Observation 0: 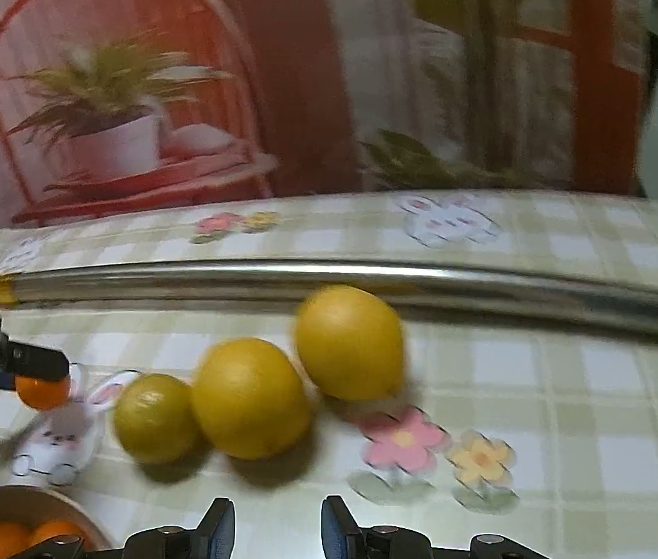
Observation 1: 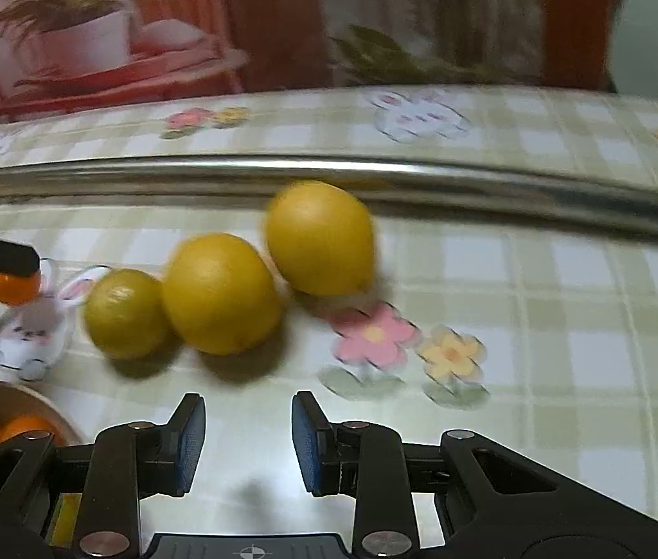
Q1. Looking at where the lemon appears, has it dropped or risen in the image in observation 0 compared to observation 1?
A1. dropped

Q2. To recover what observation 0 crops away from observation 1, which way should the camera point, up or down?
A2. down

